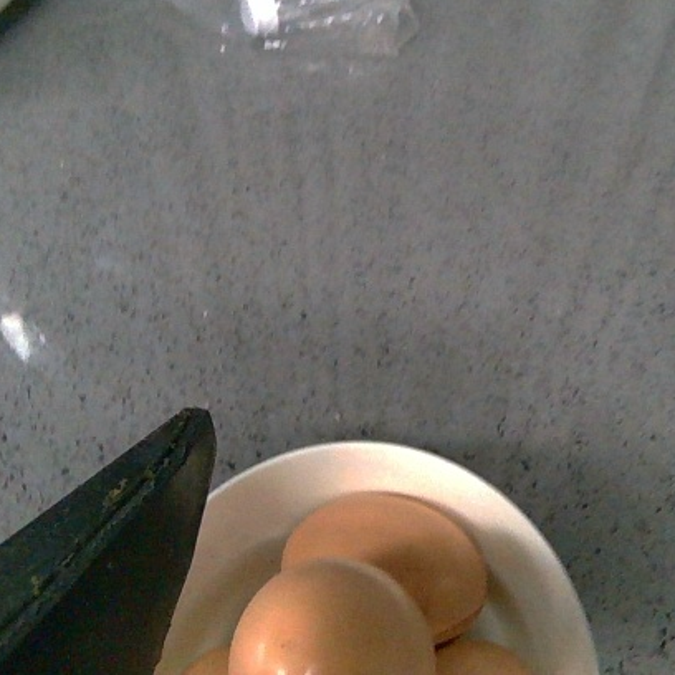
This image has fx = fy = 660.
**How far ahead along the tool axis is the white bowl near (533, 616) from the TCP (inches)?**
Around 1.1 inches to go.

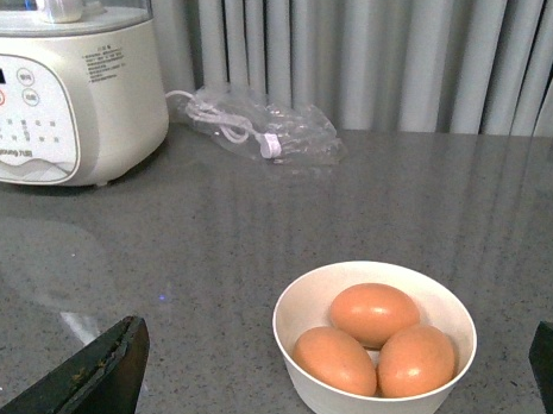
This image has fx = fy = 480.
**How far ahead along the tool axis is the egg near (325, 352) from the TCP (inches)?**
Around 4.7 inches to go.

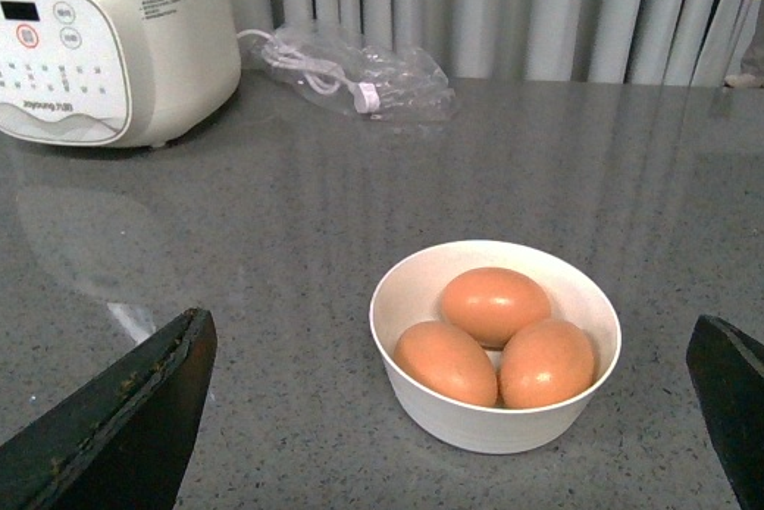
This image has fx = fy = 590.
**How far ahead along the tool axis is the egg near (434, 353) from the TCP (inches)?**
Around 4.7 inches to go.

